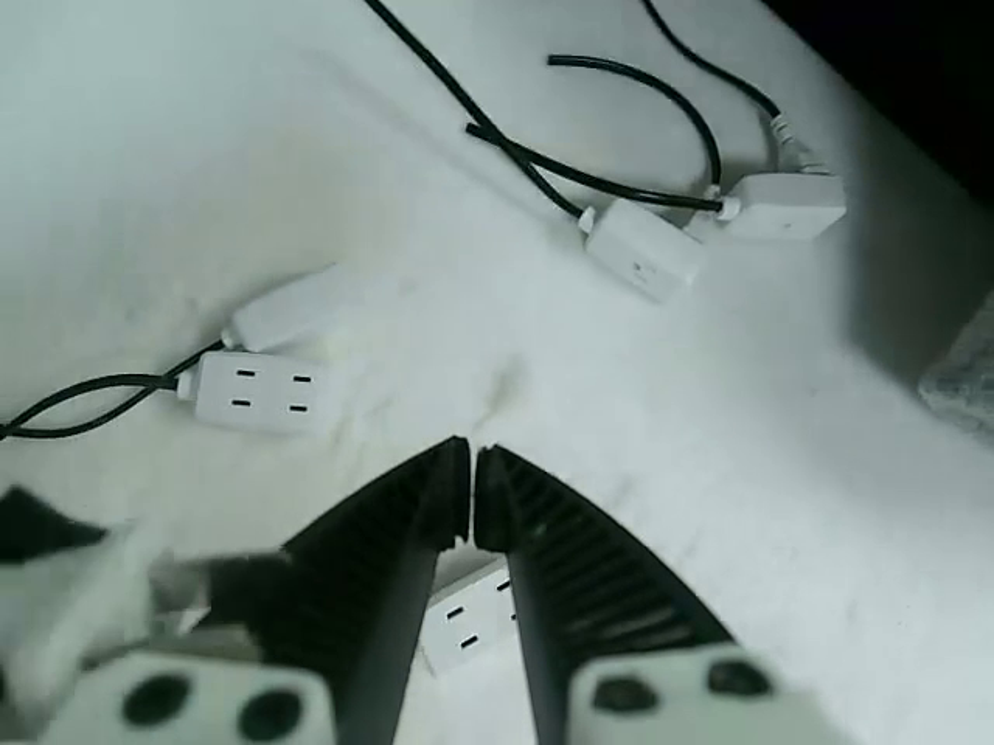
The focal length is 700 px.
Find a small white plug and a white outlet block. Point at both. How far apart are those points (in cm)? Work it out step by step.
Small white plug: at (236, 388), depth ≈ 28.9 cm
White outlet block: at (471, 613), depth ≈ 28.2 cm
Gap across the image ≈ 13.3 cm
Depth gap = 28.9 − 28.2 = 0.7 cm
Total distance = √(gap across the image² + depth gap²) = √(13.3² + 0.7²) = 13.3 cm
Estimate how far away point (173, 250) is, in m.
0.300
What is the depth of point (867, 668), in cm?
29.7
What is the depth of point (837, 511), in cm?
31.0
